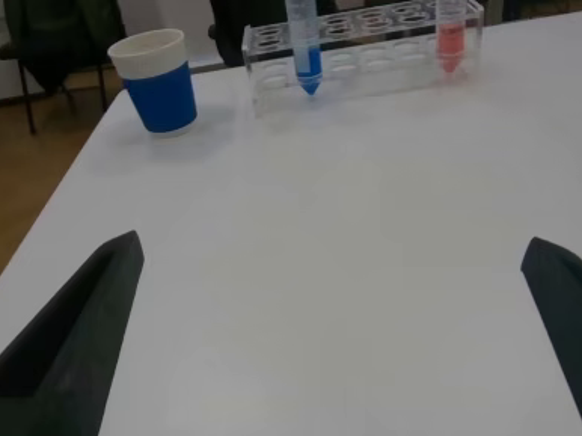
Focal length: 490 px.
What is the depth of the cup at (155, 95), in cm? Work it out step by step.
Real size ≈ 10.5 cm
Edges: (144, 33), (162, 134)
Apparent size = √((162 - 144)² + (134 - 33)²) = 103 px
Depth = focal length · real size / apparent size = 490 · 10.5 / 103 = 50.0 cm
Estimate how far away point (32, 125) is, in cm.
251.0
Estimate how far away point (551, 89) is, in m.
0.469
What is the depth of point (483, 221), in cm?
34.3
